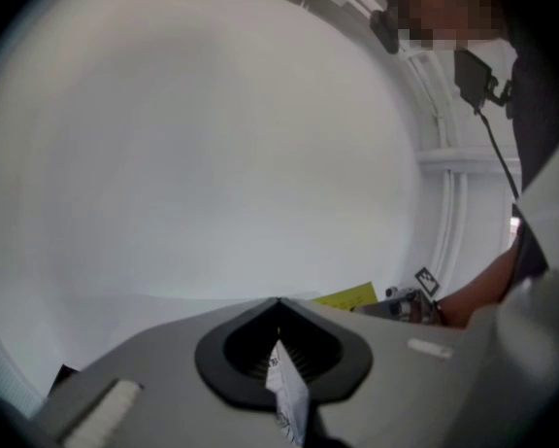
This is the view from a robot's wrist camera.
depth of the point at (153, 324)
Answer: 0.282m.
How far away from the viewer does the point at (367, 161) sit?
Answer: 0.739m.
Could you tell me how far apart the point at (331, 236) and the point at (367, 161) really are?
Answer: 0.491m.
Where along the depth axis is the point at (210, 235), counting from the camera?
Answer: 0.450m.
